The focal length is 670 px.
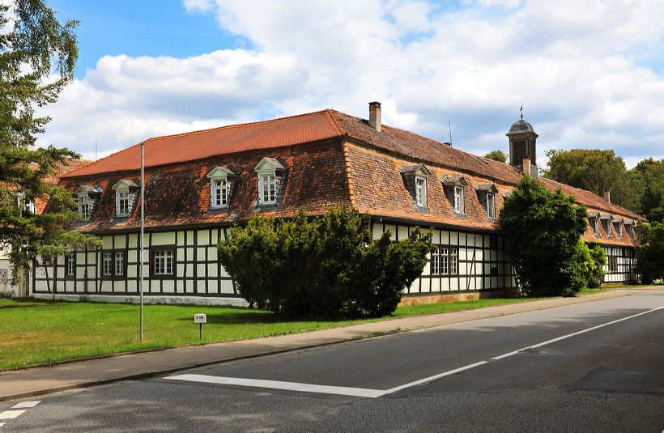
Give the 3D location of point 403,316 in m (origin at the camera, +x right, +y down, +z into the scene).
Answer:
(2.31, 3.21, 21.75)

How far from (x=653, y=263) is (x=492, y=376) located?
5202cm

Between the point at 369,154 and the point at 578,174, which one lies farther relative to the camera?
the point at 578,174

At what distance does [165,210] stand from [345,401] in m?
24.3

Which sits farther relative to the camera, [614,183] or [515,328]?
[614,183]

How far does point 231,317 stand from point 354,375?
12.5 m

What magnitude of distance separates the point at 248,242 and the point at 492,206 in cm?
1946

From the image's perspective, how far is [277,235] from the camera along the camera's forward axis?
67.1ft

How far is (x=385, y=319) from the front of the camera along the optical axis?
20.6 meters

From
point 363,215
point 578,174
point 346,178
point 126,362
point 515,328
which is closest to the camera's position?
point 126,362

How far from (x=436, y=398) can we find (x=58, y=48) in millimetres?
13036

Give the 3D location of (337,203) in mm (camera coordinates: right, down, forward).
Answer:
(198, -486, 25312)

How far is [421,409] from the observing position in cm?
766

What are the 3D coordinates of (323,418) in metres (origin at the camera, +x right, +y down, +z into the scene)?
(-0.09, 2.17, 7.24)

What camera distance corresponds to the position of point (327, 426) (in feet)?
22.6

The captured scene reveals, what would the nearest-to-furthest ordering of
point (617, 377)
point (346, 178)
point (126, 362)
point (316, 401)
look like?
point (316, 401), point (617, 377), point (126, 362), point (346, 178)

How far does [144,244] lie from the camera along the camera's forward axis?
3172 cm

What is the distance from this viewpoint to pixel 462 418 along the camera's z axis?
7.18m

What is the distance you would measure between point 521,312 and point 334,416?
17675 millimetres

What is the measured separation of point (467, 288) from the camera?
33125mm

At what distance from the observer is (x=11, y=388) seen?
9414 mm

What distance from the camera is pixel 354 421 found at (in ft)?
23.3

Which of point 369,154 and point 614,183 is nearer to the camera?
point 369,154
